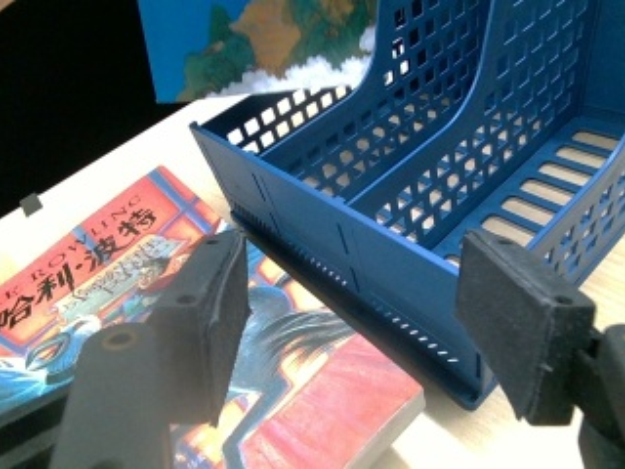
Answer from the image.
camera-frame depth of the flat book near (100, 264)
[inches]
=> 10.4 in or so.
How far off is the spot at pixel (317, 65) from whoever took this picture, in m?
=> Its depth is about 0.317 m.
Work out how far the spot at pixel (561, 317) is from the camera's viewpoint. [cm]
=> 6.7 cm.
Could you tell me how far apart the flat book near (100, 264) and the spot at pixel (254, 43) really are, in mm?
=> They're about 181 mm apart.
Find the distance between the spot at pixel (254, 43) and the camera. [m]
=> Around 0.297 m.
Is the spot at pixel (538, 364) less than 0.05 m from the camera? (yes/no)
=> no
